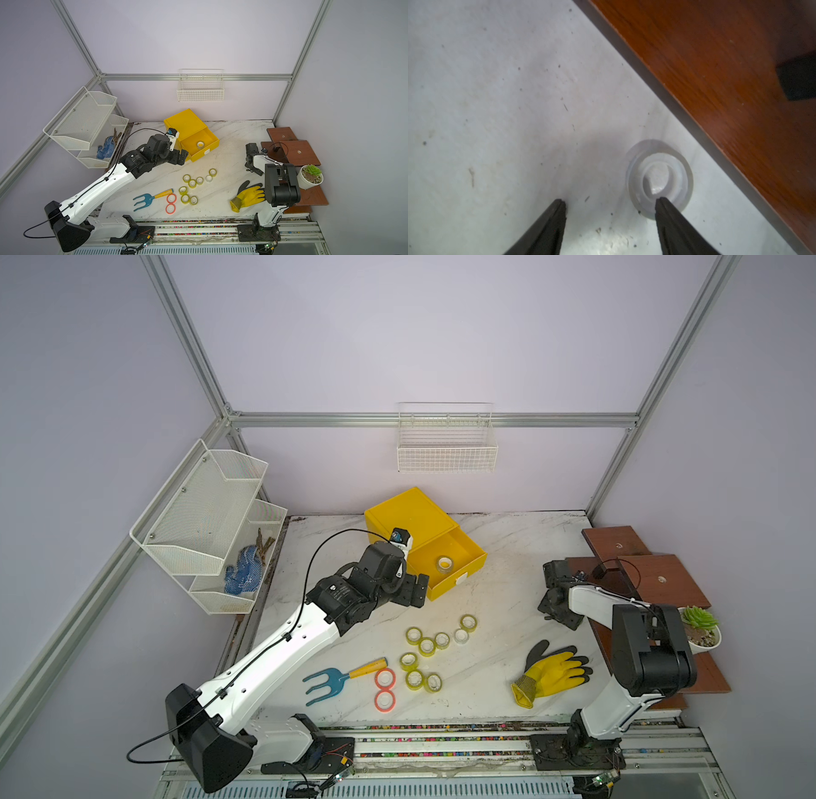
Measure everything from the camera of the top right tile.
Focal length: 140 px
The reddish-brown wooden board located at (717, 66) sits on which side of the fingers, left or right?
Hmm, right.

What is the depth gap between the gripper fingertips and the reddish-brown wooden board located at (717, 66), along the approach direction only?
Approx. 42 millimeters.

